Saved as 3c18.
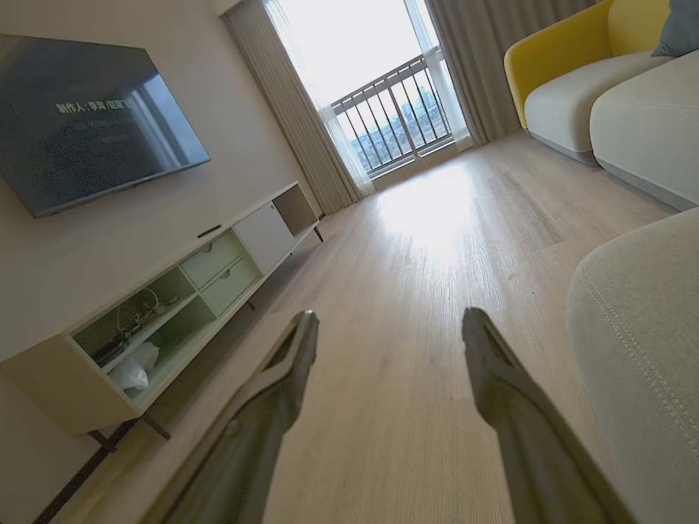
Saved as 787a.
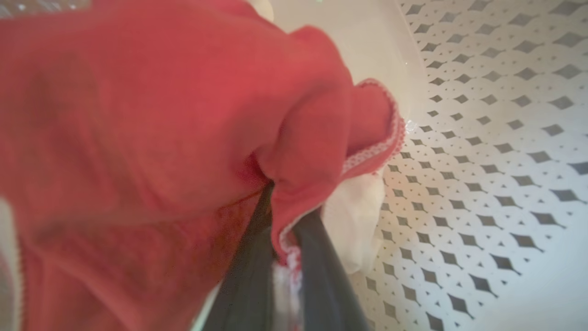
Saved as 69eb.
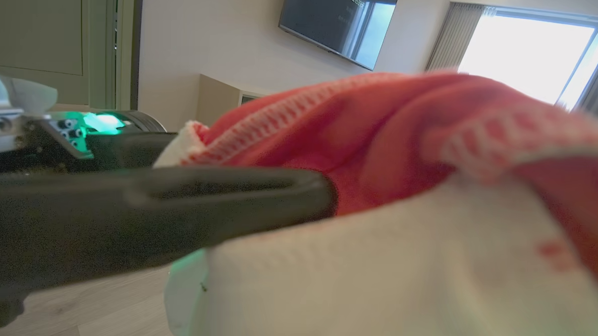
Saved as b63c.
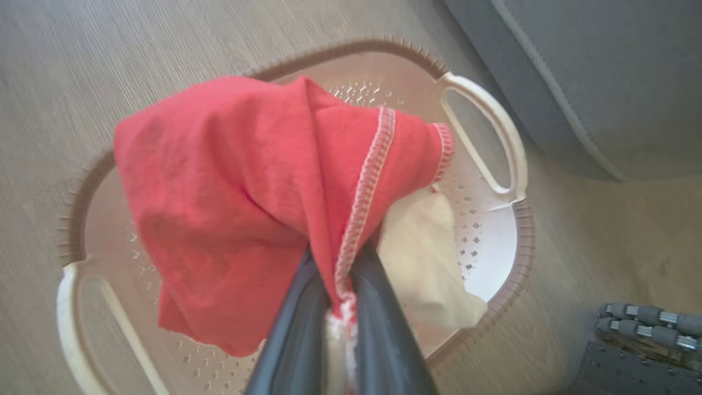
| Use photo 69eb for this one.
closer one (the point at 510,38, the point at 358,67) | The point at 358,67. |
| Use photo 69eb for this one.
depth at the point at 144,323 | 2 ft. |
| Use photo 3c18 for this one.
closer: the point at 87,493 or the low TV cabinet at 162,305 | The point at 87,493. |
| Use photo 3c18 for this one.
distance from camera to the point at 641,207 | 3 ft. |
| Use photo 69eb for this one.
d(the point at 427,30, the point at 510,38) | 3 ft. |
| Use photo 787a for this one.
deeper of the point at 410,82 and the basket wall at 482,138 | The point at 410,82. |
